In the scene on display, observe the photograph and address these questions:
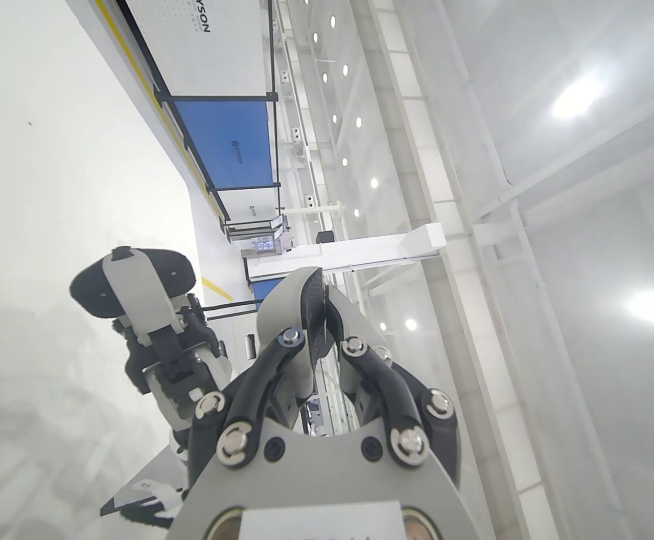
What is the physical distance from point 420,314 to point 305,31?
7.793 meters

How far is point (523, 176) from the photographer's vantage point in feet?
9.135

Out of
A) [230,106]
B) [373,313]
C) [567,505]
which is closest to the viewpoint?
[230,106]

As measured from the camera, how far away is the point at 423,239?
154.20 inches

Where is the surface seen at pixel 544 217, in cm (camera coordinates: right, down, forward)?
(255.9, -79.0, 263.8)

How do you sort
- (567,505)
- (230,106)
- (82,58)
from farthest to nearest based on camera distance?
(567,505) > (230,106) > (82,58)

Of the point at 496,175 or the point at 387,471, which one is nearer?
the point at 387,471

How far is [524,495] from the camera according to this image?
9.664 ft

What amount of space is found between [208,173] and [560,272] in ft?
13.758

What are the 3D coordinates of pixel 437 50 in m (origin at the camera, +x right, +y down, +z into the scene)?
(1.794, -3.736, 3.591)

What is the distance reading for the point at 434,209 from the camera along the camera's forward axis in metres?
3.709

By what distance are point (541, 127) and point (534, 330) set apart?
237.9cm

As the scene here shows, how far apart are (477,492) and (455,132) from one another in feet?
19.048

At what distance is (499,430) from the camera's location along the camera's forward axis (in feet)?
10.056

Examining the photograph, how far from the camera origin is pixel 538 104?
248.1 centimetres

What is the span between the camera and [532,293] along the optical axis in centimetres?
286.3

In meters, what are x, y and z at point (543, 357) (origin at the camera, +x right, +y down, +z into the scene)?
(2.726, 0.889, 2.812)

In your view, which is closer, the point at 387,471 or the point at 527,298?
the point at 387,471

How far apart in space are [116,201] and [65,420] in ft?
0.908

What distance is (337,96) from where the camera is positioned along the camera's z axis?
5402 mm

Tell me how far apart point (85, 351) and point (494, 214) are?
13.560ft

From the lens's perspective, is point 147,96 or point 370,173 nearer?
point 147,96

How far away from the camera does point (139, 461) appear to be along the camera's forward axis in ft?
0.898
